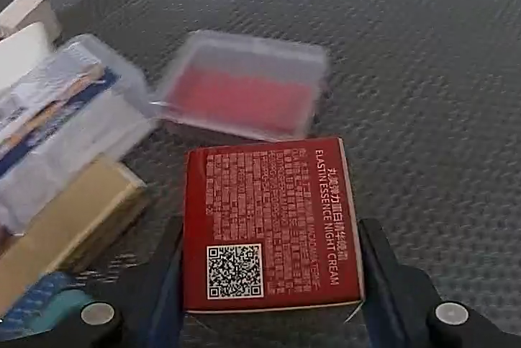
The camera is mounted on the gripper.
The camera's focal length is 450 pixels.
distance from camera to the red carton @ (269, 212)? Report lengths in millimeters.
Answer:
Approx. 106 mm
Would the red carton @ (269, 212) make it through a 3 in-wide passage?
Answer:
Yes
